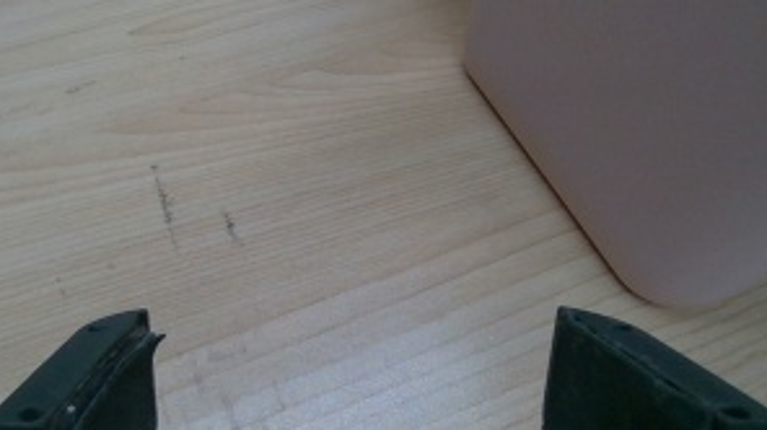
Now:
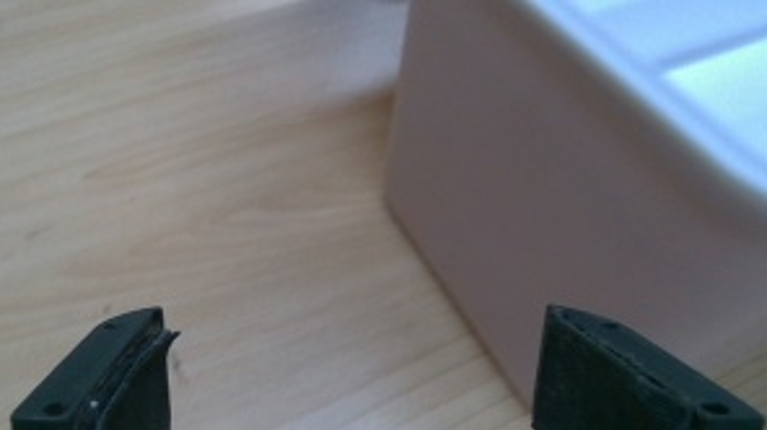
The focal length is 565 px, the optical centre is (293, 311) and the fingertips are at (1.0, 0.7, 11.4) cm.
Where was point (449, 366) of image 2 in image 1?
[535, 239]
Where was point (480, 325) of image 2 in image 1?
[570, 200]
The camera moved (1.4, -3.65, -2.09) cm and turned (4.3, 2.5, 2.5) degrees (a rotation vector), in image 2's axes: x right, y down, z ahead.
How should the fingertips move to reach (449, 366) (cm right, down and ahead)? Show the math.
In image 1: (535, 239)
Lens distortion: small
Without the rotation = (535, 239) rotated by (-4.3, -2.5, -2.5) degrees = (502, 273)
Shift in y = 273 - 366 = -93 px
Pixels from centre = 273 - 311 = -38 px
Depth = (focal length · move down - pixels from centre · move ahead) / shift = (565 · (-3.65) - (-38) · (-2.09)) / (-93) = (-2062.25 - 79.42) / (-93) = -2141.67 / (-93) = 23.0 cm
Right of the camera = (x - centre x) · depth / focal length = (449 - 293) · 23.0 / 565 = 6.4 cm
Down from the camera = (y - centre y) · depth / focal length = (366 - 311) · 23.0 / 565 = 2.2 cm
Offset = (right, down, depth) - fingertips = (6.4, 2.2, 23.0) - (1.0, 0.7, 11.4) = (5.4, 1.5, 11.6) cm
Between the fingers? no
